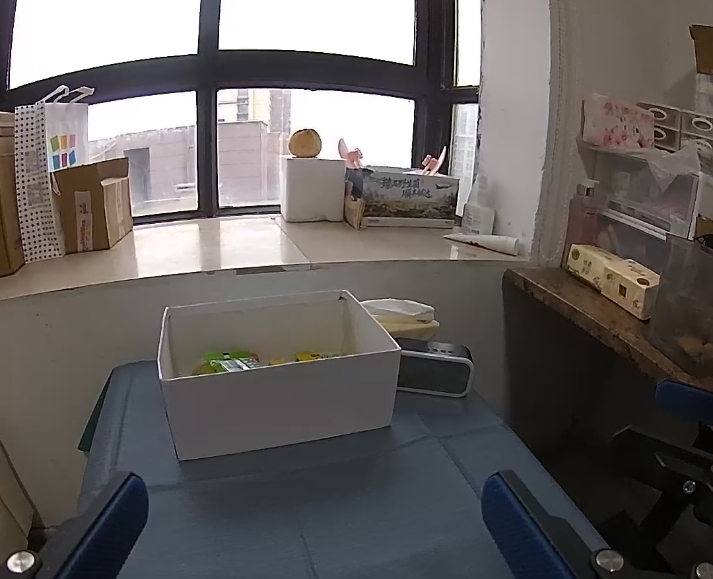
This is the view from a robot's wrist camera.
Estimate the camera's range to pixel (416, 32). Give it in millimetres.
about 1158 mm
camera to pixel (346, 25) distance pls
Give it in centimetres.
about 110.7 cm
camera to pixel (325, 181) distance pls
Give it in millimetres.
about 1073 mm
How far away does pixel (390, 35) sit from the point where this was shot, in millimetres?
about 1161 mm
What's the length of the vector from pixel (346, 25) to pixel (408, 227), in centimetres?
about 70.0 cm
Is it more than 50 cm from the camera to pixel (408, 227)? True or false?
true
